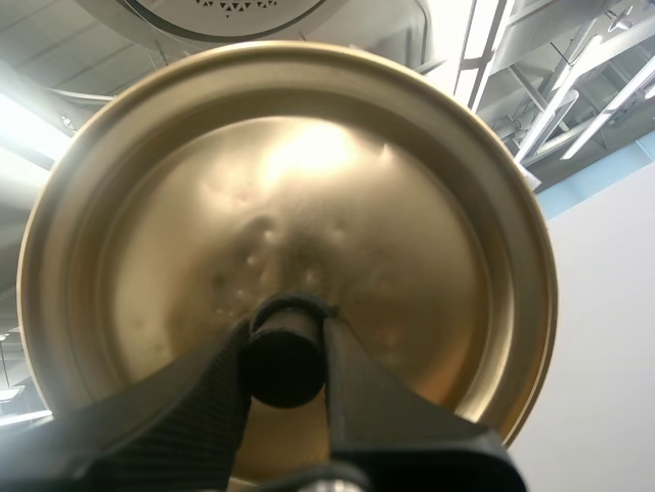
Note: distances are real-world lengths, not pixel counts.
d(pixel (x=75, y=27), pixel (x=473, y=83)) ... 7 ft
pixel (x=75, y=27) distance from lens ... 6 ft
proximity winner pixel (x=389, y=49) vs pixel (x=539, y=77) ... pixel (x=389, y=49)
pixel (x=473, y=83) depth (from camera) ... 7 ft
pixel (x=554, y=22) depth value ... 8 ft
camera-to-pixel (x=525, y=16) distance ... 8 ft
